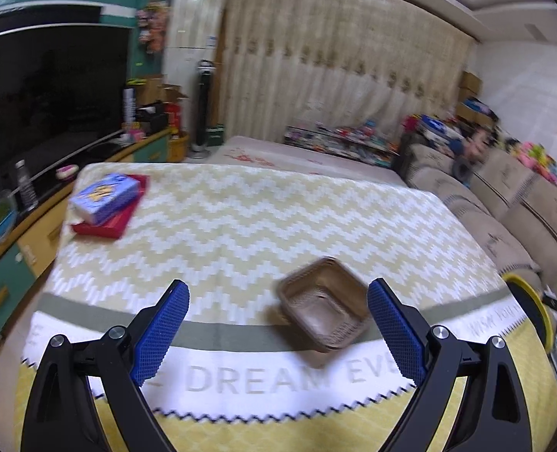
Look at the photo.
At what distance from the camera does pixel (323, 235) appear? Reply in plain English.
Answer:
It's roughly 0.9 ft from the lens.
Tell me how far into the scene pixel (152, 281) sits, measured from the camera. Reply in plain English.
Answer:
Looks like 0.6 ft.
Depth to pixel (112, 240), please. Reply in plain English.
Answer:
It's about 0.6 ft away.
What is the distance between the camera and pixel (408, 148)? Reply in plain English.
Answer:
6.7 ft.
Has pixel (418, 164) got more than 8 ft of space between it and the camera? Yes or no?
Answer:
No
